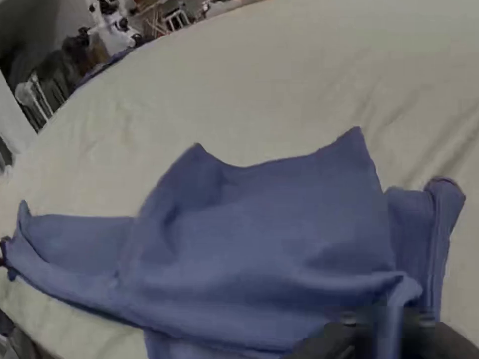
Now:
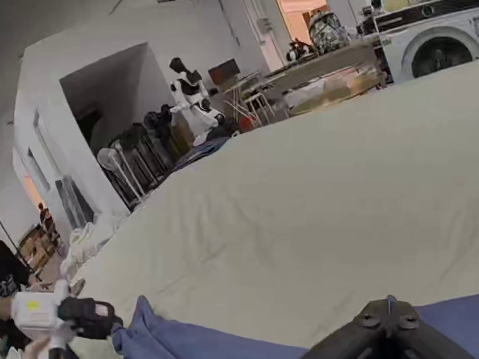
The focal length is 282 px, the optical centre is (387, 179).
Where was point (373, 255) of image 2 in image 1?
[217, 122]
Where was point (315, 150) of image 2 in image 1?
[205, 44]
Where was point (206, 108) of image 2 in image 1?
[124, 27]
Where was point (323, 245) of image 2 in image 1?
[177, 120]
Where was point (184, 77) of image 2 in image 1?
out of view
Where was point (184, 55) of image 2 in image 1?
out of view
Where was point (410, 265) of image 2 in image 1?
[246, 127]
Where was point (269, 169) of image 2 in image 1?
[158, 66]
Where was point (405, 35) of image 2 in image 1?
out of view
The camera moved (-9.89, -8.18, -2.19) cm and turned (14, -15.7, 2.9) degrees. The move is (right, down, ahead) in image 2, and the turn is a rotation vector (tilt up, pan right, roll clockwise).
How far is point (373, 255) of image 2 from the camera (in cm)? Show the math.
In image 1: (217, 122)
Lens distortion: too large to triangulate
Estimated depth ~ 36.9 cm
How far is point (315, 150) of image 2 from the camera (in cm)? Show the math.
In image 1: (205, 44)
Lens distortion: too large to triangulate
Estimated depth ~ 75.3 cm
